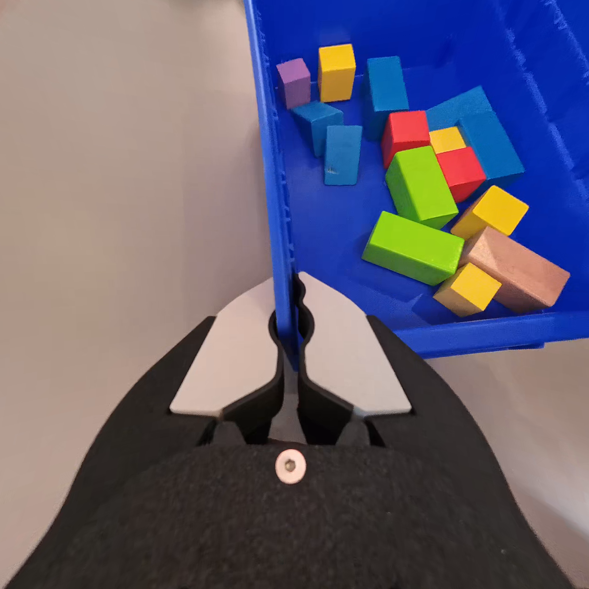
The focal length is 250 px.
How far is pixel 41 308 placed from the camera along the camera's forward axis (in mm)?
154

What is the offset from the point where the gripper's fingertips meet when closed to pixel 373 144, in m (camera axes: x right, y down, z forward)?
(0.074, -0.130, 0.087)

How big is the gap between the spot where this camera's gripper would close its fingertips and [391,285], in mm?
93

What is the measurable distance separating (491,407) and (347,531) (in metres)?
0.232

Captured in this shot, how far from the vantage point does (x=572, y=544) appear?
0.184 m

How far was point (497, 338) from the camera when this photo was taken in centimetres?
13.7

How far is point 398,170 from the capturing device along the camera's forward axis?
19.4 centimetres

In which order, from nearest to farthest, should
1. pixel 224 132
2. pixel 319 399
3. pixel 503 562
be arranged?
pixel 503 562, pixel 319 399, pixel 224 132

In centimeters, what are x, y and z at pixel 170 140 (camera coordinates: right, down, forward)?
(-10.8, -13.4, 21.5)

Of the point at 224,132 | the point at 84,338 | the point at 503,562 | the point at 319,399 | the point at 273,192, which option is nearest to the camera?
the point at 503,562

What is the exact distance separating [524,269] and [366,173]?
0.459ft

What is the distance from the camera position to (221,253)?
0.193 m

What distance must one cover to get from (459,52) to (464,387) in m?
0.306

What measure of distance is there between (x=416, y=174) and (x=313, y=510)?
0.696 feet

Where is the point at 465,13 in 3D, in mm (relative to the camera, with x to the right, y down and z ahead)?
(150, -246, 216)

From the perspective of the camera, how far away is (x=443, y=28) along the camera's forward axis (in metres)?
0.225

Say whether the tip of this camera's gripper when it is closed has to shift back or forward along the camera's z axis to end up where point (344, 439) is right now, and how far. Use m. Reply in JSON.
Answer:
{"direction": "back", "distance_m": 0.087}

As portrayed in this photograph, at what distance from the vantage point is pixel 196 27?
269mm

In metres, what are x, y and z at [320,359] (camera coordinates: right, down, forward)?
(0.008, 0.020, 0.077)

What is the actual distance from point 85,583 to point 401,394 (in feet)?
0.226

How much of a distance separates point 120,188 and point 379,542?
24.4 centimetres

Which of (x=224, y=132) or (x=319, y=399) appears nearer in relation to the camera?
(x=319, y=399)

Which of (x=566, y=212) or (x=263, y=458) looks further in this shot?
(x=566, y=212)

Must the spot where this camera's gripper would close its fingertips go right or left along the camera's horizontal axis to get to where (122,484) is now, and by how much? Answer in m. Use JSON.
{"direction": "left", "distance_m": 0.033}

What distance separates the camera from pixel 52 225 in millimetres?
171

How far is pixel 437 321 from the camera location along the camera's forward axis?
184 mm

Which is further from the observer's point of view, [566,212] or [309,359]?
[566,212]
